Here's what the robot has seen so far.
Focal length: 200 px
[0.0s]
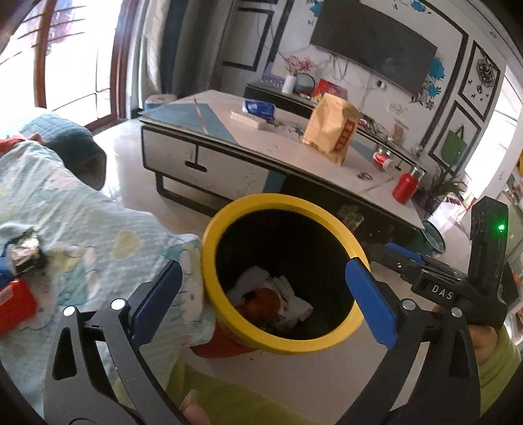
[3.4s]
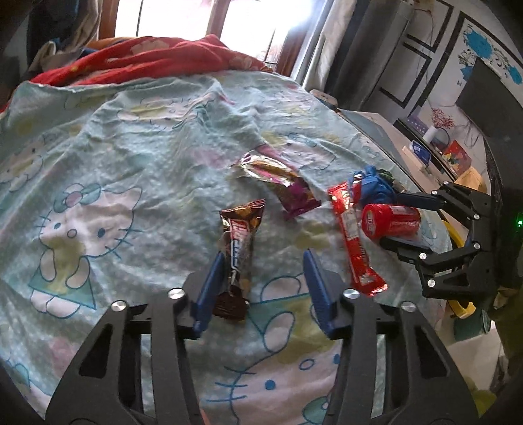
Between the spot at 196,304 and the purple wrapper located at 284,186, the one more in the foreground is the spot at 196,304.
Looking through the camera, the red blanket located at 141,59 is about twenty-six centimetres away.
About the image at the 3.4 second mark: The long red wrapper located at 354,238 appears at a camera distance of fifteen centimetres.
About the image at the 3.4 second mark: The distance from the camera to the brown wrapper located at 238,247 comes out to twelve centimetres.
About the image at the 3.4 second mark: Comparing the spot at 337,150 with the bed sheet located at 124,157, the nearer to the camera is the bed sheet located at 124,157.
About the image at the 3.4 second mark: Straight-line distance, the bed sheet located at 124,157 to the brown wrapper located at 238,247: fourteen centimetres.
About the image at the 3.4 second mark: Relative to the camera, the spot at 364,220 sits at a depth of eighteen centimetres.
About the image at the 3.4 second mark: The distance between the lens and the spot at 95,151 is fourteen centimetres.
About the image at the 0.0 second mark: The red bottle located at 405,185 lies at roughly sixty-eight centimetres from the camera.
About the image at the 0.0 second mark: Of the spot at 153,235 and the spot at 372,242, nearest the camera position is the spot at 153,235.
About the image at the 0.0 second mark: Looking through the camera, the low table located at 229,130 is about seventy-three centimetres away.
